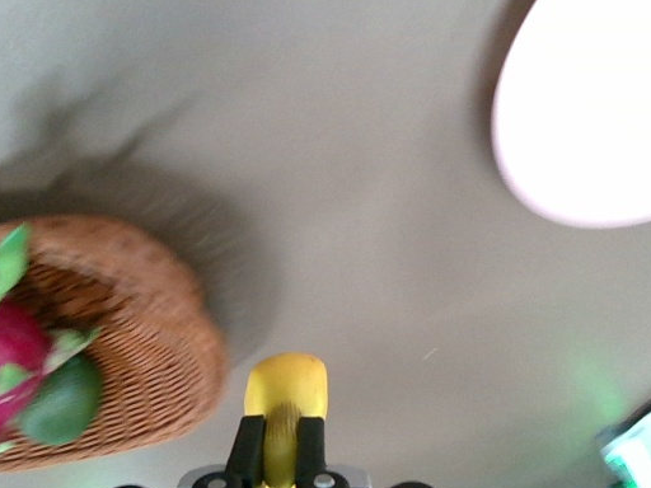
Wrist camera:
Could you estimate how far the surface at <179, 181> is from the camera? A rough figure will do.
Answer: 33 cm
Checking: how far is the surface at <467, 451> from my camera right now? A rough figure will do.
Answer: 59 cm
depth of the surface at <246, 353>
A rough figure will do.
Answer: 45 cm
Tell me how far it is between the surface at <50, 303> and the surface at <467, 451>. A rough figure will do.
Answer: 49 cm
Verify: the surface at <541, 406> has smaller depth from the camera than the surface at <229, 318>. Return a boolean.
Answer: False
